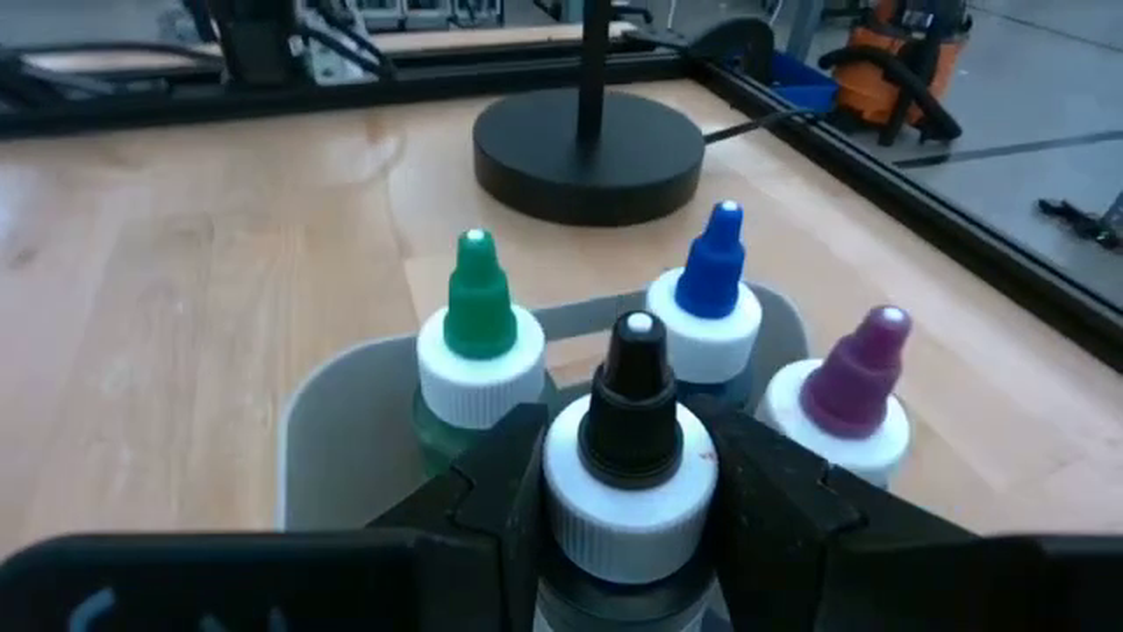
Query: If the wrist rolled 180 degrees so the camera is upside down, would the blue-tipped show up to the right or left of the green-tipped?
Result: left
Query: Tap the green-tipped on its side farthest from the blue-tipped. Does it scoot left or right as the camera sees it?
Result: right
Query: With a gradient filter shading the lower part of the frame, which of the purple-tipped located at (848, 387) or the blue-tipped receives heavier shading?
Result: the purple-tipped
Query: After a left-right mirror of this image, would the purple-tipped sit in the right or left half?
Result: left
